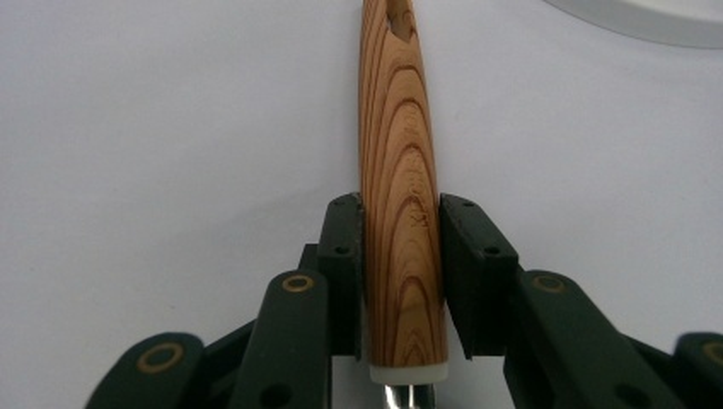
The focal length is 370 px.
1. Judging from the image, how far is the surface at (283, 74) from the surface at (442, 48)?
They're about 2.1in apart.
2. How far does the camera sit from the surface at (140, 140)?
4.5in from the camera.
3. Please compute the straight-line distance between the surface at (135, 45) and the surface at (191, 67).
Somewhere around 0.8in.
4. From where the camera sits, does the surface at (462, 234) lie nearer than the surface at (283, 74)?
yes
